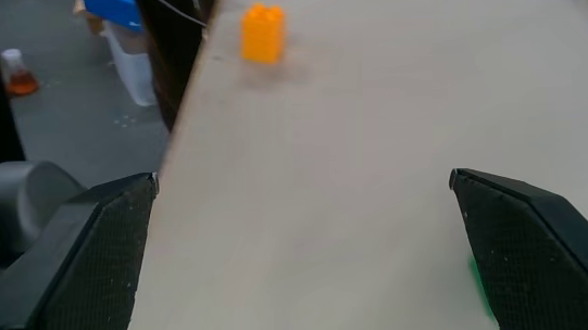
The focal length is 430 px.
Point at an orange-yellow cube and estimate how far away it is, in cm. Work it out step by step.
Position in the image: (263, 28)
Edges: (263, 5), (263, 62)
Span in pixels = 62 - 5 = 57 px
True span ≈ 4.8 cm
Distance = focal length · true span / span in pixels = 430 · 4.8 / 57 = 36.2 cm
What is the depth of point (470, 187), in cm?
9.5
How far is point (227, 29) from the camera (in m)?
0.428
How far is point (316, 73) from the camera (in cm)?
36.7
